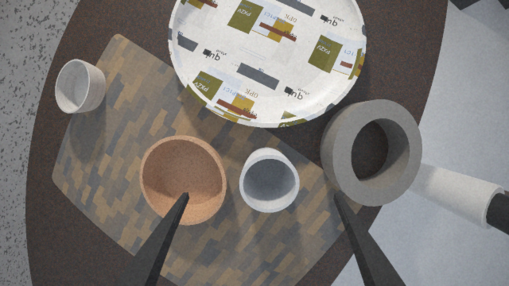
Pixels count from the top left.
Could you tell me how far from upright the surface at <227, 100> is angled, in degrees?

approx. 63°

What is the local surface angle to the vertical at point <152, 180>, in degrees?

approx. 11°

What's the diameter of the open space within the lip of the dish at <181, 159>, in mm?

approx. 91 millimeters

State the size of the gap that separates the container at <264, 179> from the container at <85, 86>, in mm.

approx. 208 millimeters

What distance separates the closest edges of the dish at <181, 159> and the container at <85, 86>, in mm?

approx. 109 millimeters

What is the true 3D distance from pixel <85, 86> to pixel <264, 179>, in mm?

approx. 279 millimeters

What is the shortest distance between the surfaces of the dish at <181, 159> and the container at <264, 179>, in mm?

approx. 17 millimeters

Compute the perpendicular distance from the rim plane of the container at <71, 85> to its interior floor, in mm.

approx. 37 millimeters

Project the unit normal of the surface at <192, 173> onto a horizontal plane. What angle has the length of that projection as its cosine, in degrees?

approx. 90°

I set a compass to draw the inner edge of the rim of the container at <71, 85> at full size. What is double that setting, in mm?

approx. 66 millimeters

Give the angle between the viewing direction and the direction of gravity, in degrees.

approx. 5°

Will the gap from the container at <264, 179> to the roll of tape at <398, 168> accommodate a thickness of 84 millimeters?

nope

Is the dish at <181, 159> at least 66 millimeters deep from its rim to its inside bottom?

nope

